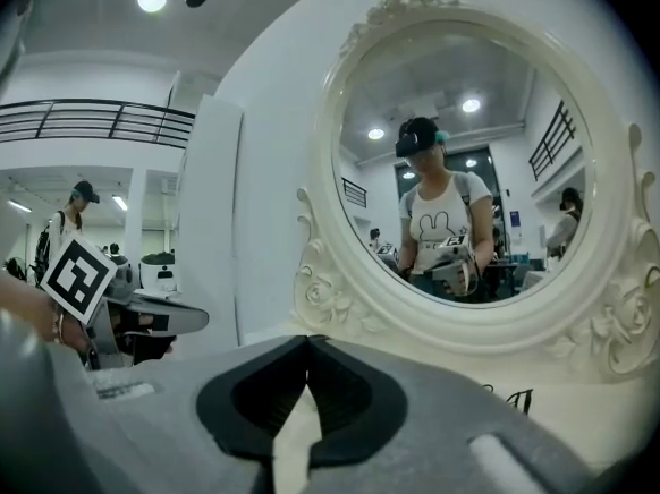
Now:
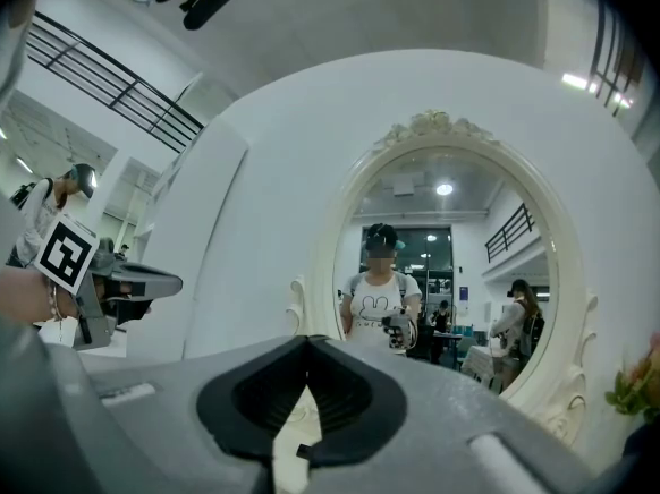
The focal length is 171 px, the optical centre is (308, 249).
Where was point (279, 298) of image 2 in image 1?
[295, 220]
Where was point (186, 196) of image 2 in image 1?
[201, 171]
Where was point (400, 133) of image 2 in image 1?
[360, 29]
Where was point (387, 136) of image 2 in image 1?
[349, 37]
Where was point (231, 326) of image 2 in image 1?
[265, 264]
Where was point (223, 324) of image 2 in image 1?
[259, 265]
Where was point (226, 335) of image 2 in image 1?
[262, 274]
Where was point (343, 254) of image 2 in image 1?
[338, 154]
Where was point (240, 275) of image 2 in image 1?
[263, 217]
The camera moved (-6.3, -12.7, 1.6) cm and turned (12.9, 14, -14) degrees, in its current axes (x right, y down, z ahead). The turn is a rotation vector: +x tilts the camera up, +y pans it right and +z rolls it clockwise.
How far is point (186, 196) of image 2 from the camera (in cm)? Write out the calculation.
In image 1: (201, 171)
Lens distortion: too large to triangulate
Depth ≈ 63.6 cm
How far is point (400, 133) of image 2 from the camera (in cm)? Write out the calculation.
In image 1: (360, 29)
Lens distortion: too large to triangulate
Depth ≈ 34.7 cm
